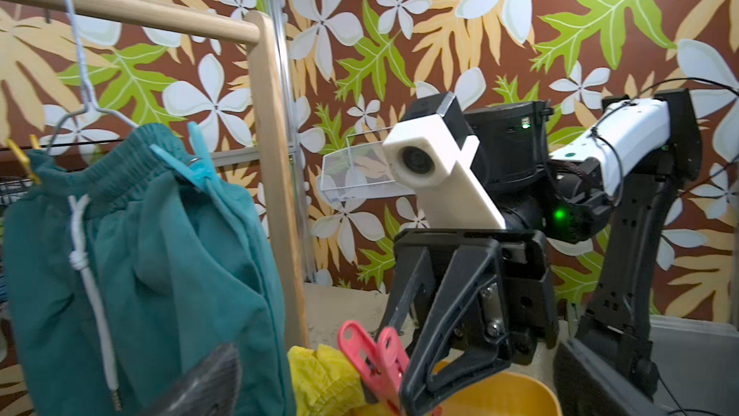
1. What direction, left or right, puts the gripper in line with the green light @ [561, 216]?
Right
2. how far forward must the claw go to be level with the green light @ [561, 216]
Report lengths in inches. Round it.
About 7in
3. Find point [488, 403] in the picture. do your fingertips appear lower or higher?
Higher
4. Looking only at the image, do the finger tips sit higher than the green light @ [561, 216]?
No
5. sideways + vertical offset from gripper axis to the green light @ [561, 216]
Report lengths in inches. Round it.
5in right, then 3in down
